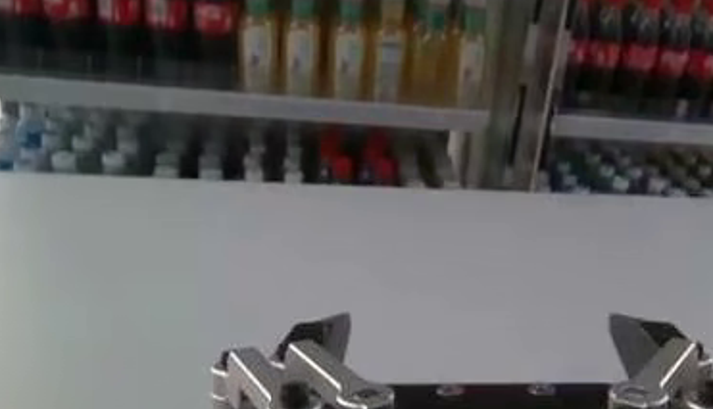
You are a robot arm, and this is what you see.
I need to know which of the point at 77,262 and the point at 183,183 is farther from the camera. the point at 183,183
Estimate how far from the lens the point at 66,131 is. roughly 121.9cm
Which is closest to the camera between the point at 540,313 and the point at 433,171? the point at 540,313
Checking: how far is the point at 331,275 from my camera right now? roughly 45.6cm
